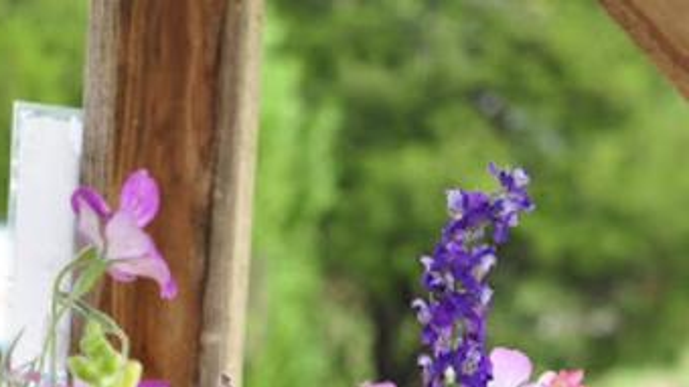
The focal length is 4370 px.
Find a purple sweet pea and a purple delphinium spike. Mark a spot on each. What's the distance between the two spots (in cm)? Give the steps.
Purple sweet pea: at (124, 231), depth ~ 247.6 cm
Purple delphinium spike: at (465, 296), depth ~ 265.1 cm
Gap in the image plane ~ 21.1 cm
Depth gap = 265.1 - 247.6 = 17.5 cm
Total distance = sqrt(gap in the image plane**2 + depth gap**2) = sqrt(21.1**2 + 17.5**2) = 27.4 cm
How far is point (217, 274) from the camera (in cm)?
309.2
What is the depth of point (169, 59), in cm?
303.5
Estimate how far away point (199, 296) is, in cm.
308.9
